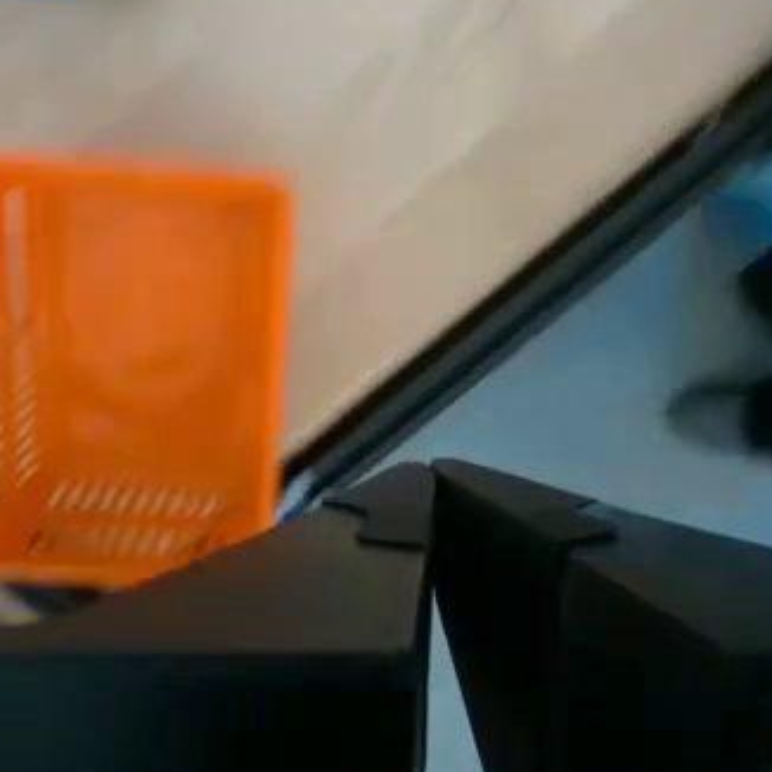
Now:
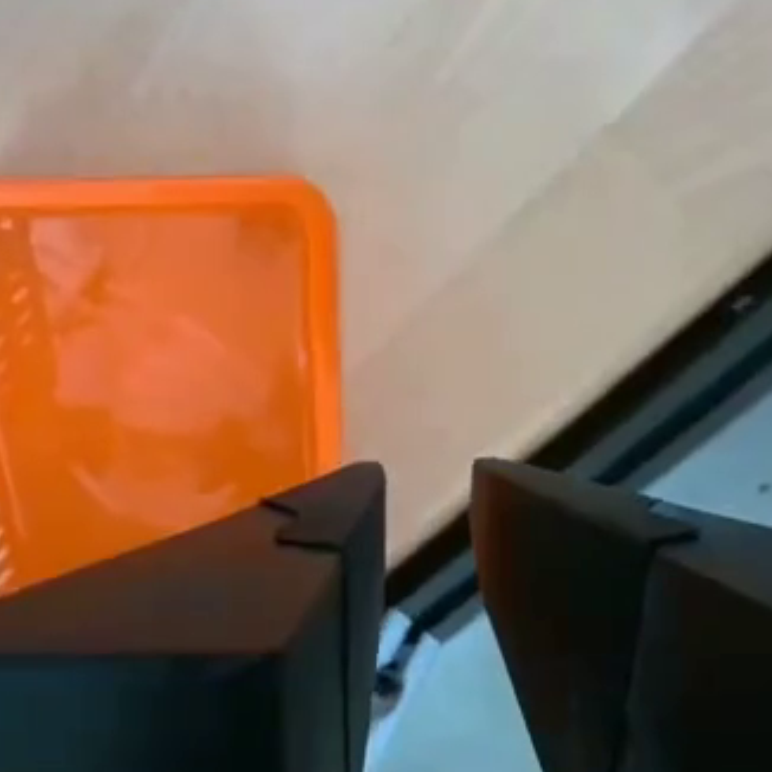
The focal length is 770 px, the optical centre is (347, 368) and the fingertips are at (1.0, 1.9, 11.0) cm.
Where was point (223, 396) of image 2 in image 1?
[194, 335]
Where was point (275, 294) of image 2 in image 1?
[245, 261]
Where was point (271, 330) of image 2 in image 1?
[237, 286]
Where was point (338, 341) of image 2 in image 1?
[285, 300]
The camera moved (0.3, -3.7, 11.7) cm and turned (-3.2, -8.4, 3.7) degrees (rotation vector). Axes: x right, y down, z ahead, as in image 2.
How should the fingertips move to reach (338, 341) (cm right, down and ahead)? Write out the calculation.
Same point in image 1: (285, 300)
Lens distortion: small
Corrected for the turn = (285, 300) rotated by (3.2, 8.4, -3.7) degrees = (392, 257)
Parallax in y = 257 - 341 = -84 px
Pixels from centre = 257 - 368 = -111 px
Depth = (focal length × move down - pixels from centre × move ahead) / parallax = (770 × (-3.7) - (-111) × 11.7) / (-84) = (-2849 - (-1298.7)) / (-84) = -1550.3 / (-84) = 18.5 cm
Right of the camera = (x - centre x) × depth / focal length = (338 - 347) × 18.5 / 770 = -0.2 cm
Down from the camera = (y - centre y) × depth / focal length = (341 - 368) × 18.5 / 770 = -0.6 cm
From the fingertips = (right, down, depth) - fingertips = (-0.2, -0.6, 18.5) - (1.0, 1.9, 11.0) = (-1.2, -2.5, 7.5) cm
Between the fingers? no
